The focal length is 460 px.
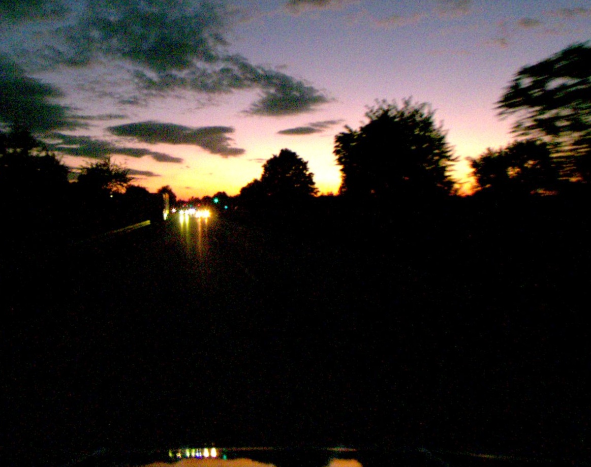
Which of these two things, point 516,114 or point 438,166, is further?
point 438,166

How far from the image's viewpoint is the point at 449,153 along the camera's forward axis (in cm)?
4622

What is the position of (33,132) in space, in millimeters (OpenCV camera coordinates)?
(-31346, -11974, 48710)

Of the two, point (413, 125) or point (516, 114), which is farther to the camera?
point (413, 125)

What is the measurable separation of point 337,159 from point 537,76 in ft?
83.5

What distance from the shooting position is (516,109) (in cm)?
3286

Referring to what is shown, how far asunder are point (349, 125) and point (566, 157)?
2769cm

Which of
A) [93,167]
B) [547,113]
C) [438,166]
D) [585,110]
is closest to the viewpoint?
[585,110]

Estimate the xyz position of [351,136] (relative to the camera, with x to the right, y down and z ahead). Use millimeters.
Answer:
(5241, -11004, 54317)

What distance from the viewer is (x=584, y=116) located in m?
26.7

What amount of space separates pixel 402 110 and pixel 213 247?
108 ft

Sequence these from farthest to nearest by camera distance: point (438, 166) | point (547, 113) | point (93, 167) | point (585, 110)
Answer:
1. point (93, 167)
2. point (438, 166)
3. point (547, 113)
4. point (585, 110)

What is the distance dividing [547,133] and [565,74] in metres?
4.97

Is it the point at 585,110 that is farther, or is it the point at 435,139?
the point at 435,139

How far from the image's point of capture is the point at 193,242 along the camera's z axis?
21.7m

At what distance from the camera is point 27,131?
47.3 meters

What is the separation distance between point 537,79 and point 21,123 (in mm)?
48404

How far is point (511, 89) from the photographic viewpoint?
1213 inches

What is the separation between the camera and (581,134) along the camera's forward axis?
28610 millimetres

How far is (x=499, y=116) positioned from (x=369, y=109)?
15616 millimetres

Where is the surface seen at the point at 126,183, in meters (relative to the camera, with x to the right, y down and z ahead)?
(-29.05, -8.39, 72.86)

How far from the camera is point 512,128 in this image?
33.0 metres

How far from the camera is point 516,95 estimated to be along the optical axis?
29138 mm
